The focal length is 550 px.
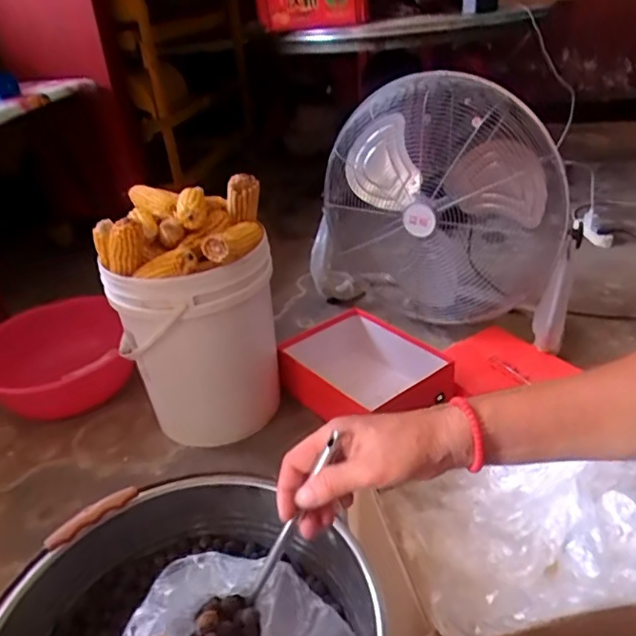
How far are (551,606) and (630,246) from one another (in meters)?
1.38

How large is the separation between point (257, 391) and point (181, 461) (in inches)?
7.35

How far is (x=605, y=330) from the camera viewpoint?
1232 millimetres

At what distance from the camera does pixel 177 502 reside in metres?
0.58

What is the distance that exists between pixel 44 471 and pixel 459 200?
0.96 m

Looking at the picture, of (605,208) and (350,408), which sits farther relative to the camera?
(605,208)

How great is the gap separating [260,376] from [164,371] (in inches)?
6.92

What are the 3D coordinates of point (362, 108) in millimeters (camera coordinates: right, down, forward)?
(94, -441, 1150)

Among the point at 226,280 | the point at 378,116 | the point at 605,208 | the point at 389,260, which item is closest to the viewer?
the point at 226,280

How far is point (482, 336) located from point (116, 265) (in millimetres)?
754

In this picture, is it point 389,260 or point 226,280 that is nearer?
point 226,280

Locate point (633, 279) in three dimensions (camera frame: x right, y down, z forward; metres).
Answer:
(0.839, -0.102, 1.452)

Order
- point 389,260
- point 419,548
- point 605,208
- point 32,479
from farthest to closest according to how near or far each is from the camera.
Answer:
1. point 605,208
2. point 389,260
3. point 32,479
4. point 419,548

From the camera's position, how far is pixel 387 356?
3.798ft

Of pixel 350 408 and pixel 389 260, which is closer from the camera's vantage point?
pixel 350 408

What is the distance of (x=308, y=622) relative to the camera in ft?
1.41

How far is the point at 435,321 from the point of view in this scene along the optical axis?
1.30 metres

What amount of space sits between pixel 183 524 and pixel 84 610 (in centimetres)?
11.7

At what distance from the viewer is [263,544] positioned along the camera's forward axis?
23.34 inches

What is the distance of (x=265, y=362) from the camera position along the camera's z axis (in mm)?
1012

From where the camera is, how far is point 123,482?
99.1 cm

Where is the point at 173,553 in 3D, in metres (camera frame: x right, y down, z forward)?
(-0.155, 0.253, 0.588)

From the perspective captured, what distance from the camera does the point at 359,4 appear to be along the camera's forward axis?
160.4 centimetres
